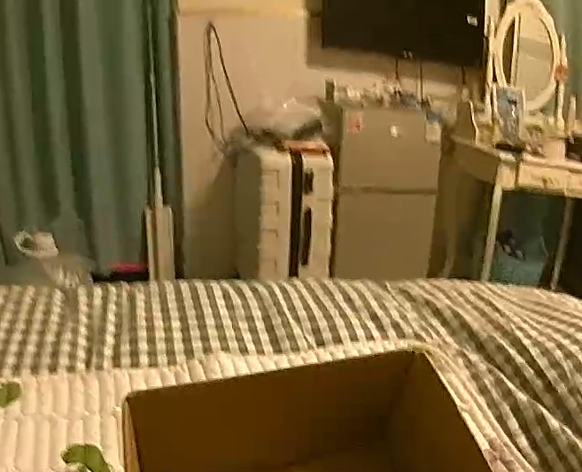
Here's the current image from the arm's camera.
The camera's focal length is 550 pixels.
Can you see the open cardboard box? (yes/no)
yes

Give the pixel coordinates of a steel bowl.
This image doesn't seem to have a steel bowl in it.

